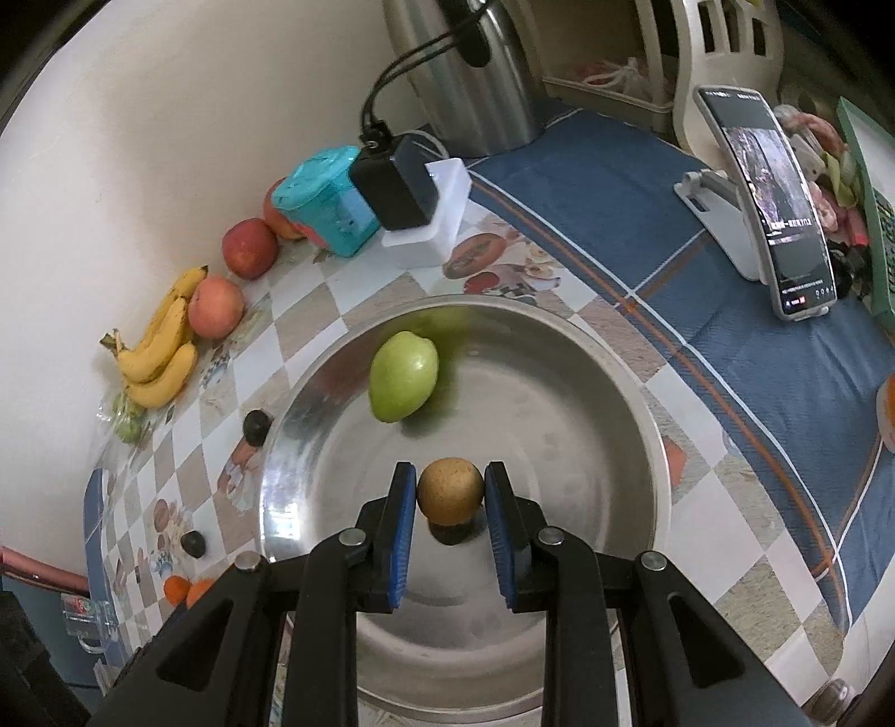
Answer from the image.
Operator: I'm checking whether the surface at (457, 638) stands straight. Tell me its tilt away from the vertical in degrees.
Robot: around 88 degrees
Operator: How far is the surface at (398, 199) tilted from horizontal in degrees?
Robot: around 88 degrees
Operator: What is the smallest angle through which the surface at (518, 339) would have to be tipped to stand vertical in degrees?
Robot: around 34 degrees
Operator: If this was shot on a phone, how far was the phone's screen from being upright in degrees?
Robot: around 56 degrees
